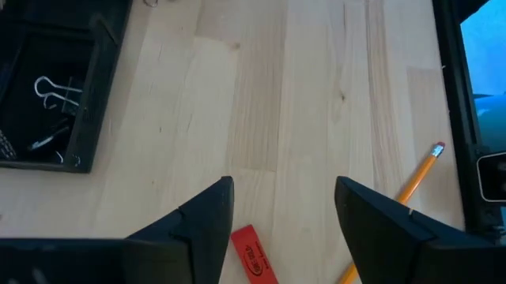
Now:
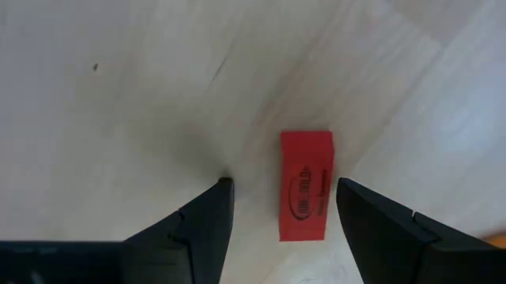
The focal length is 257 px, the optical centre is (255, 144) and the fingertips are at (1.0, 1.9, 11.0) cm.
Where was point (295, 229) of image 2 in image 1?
[257, 281]
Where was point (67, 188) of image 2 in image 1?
out of view
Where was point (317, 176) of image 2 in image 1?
[255, 247]
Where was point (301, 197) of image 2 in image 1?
[252, 262]
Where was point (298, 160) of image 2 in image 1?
[241, 242]
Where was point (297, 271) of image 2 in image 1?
out of view
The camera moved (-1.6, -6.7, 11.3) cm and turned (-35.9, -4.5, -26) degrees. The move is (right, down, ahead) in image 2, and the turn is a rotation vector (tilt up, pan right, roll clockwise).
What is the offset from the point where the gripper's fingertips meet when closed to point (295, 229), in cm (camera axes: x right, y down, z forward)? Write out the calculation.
Same point in image 1: (257, 281)
Lens distortion: small
Corrected for the turn = (257, 281) rotated by (35.9, 4.5, 26) degrees = (257, 107)
Parallax in y = 107 - 229 = -122 px
Pixels from centre = 107 - 144 = -37 px
Depth = (focal length × move down - pixels from centre × move ahead) / parallax = (257 × (-6.7) - (-37) × 11.3) / (-122) = (-1721.9 - (-418.1)) / (-122) = -1303.8 / (-122) = 10.7 cm
Right of the camera = (x - centre x) × depth / focal length = (295 - 255) × 10.7 / 257 = 1.7 cm
Down from the camera = (y - centre y) × depth / focal length = (229 - 144) × 10.7 / 257 = 3.5 cm
From the fingertips = (right, down, depth) - fingertips = (1.7, 3.5, 10.7) - (1.0, 1.9, 11.0) = (0.7, 1.6, -0.3) cm
Between the fingers? maybe
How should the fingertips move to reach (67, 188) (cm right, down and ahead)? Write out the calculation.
Same point in image 1: out of view, so can't triangulate
Estimated depth ≈ 10.4 cm
Right of the camera = (x - centre x) × depth / focal length = (67 - 255) × 10.4 / 257 = -7.6 cm
Down from the camera = (y - centre y) × depth / focal length = (188 - 144) × 10.4 / 257 = 1.8 cm
From the fingertips = (right, down, depth) - fingertips = (-7.6, 1.8, 10.4) - (1.0, 1.9, 11.0) = (-8.6, -0.1, -0.6) cm
Between the fingers? no
